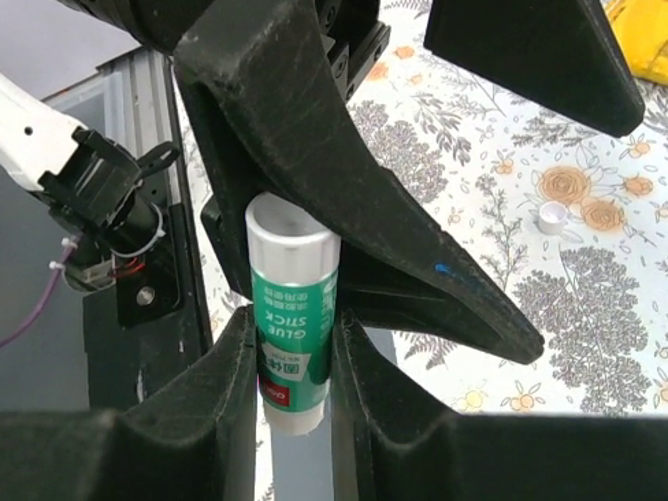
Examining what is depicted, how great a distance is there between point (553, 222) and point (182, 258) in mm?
343

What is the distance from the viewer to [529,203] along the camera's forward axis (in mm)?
468

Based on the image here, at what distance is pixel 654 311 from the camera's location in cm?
40.1

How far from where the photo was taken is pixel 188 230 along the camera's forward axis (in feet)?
1.817

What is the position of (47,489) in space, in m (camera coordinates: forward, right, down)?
(0.030, -0.016, 0.014)

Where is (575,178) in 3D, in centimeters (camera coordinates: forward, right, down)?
(46.7, 20.5, -6.1)

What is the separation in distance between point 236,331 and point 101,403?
1.415ft

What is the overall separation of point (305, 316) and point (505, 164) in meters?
0.415

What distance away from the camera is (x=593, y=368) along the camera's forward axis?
394mm

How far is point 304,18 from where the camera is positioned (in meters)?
0.081

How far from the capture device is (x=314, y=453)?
16.40 inches

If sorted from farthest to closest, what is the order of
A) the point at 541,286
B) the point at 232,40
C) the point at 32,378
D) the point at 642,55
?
the point at 32,378, the point at 642,55, the point at 541,286, the point at 232,40

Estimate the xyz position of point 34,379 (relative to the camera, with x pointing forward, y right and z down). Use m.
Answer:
(0.521, -0.300, 0.130)

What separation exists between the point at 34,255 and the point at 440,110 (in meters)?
0.478

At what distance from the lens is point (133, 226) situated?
51.2cm

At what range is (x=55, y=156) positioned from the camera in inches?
16.65

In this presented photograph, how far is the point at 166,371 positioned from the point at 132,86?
1.337 feet

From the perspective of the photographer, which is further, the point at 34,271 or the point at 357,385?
the point at 34,271

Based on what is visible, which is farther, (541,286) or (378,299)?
(541,286)

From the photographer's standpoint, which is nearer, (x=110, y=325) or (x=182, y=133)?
(x=110, y=325)

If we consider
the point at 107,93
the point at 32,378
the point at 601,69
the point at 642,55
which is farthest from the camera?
the point at 107,93

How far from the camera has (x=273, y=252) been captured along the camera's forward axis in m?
0.107

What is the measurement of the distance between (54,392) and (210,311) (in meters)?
0.176
